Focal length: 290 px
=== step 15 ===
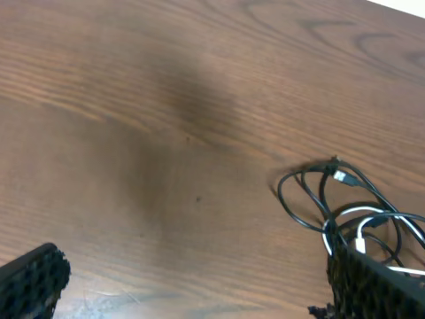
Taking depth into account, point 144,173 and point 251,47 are 25.1 centimeters apart.
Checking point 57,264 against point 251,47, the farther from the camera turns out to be point 251,47.
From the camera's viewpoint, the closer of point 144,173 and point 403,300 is point 403,300.
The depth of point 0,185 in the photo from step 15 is 30.3 centimeters.
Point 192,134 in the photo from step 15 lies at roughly 37.4 centimeters from the camera.
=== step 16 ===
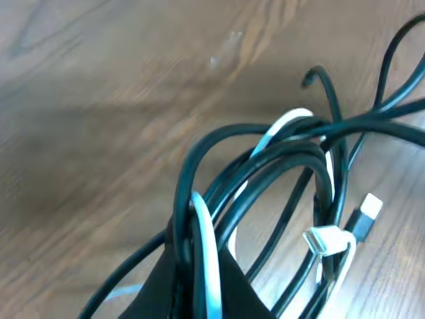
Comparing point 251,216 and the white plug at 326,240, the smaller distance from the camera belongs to the white plug at 326,240.
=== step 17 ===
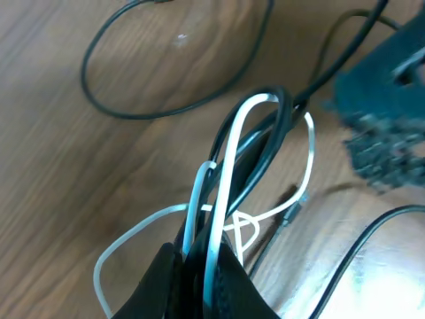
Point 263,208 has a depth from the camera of 24.3 centimeters.
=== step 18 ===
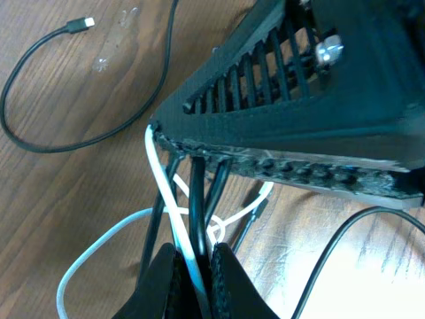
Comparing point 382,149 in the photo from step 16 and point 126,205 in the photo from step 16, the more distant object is point 382,149 in the photo from step 16.
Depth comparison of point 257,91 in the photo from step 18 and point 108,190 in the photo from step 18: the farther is point 108,190 in the photo from step 18.
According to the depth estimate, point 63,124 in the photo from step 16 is 33.2 centimeters from the camera.
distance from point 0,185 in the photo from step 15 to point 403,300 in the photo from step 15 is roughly 36.4 centimeters
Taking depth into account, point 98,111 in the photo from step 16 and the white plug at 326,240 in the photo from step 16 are 31.0 centimeters apart.
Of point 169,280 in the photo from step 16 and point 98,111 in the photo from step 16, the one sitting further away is point 98,111 in the photo from step 16.
